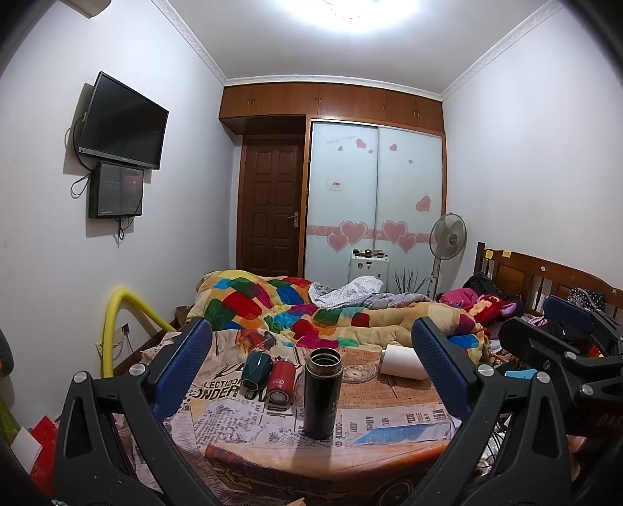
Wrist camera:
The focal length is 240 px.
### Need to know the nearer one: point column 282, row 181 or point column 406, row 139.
Point column 406, row 139.

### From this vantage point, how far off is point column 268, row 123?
8.1 feet.

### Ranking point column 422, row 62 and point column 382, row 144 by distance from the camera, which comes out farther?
Point column 382, row 144.

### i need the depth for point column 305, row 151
7.5 feet.

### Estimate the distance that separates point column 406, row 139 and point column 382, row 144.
1.0 feet.

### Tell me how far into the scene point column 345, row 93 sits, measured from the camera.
7.1 feet.

